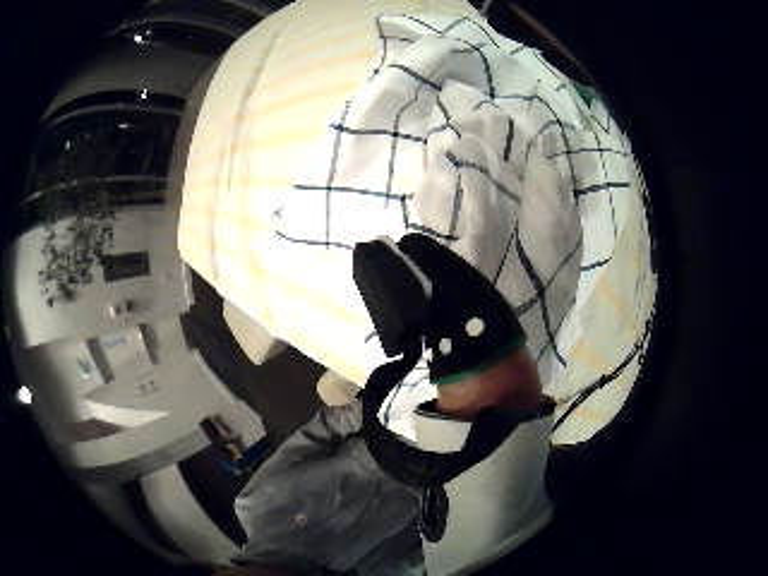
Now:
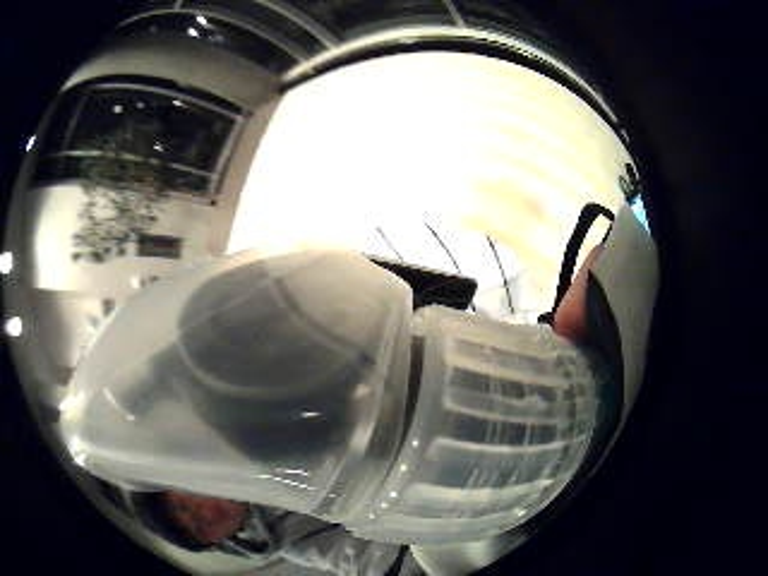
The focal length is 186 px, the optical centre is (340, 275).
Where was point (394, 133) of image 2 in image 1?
out of view
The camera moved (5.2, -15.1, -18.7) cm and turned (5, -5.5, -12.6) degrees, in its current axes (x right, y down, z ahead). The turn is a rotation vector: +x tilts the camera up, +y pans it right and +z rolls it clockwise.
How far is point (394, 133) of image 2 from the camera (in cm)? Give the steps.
In image 1: out of view, so can't triangulate
Depth by eye ≈ 29.4 cm
